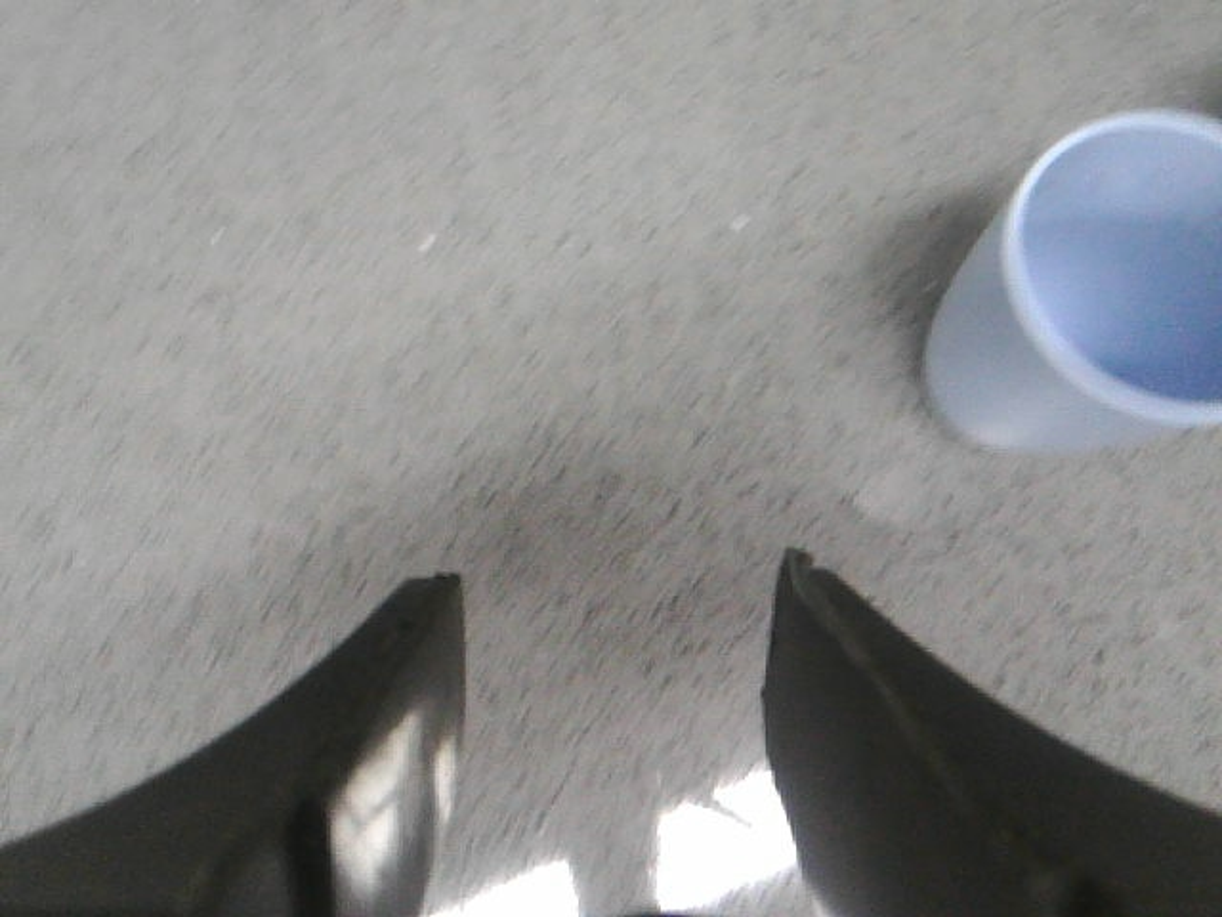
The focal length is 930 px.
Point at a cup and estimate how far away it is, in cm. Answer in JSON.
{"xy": [1051, 377], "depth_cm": 22.0}
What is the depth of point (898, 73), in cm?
35.1
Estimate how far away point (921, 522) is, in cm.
31.1
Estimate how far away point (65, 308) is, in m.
0.331
